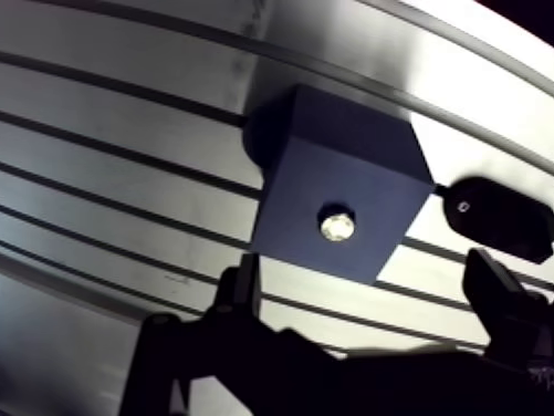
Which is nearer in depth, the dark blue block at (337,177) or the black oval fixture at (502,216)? I'd say the dark blue block.
